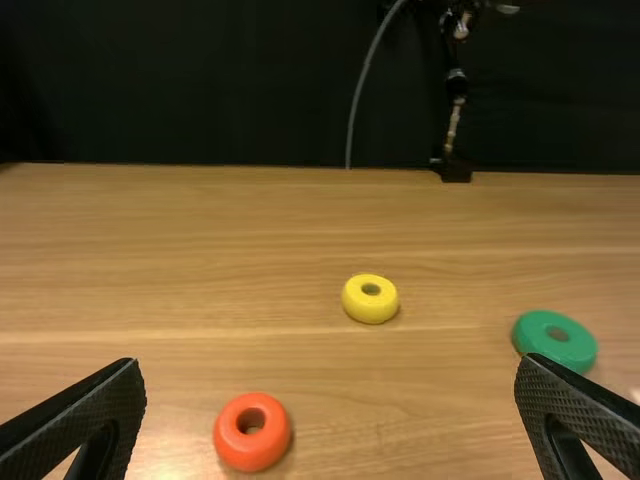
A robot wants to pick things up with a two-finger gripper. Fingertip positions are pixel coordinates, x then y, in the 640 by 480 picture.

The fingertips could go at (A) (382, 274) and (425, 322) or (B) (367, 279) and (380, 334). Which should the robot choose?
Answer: B

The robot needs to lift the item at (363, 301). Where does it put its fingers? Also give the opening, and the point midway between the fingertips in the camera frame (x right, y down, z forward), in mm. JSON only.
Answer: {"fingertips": [[328, 298], [409, 312]], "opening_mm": 69, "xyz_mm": [38, 57, 333]}

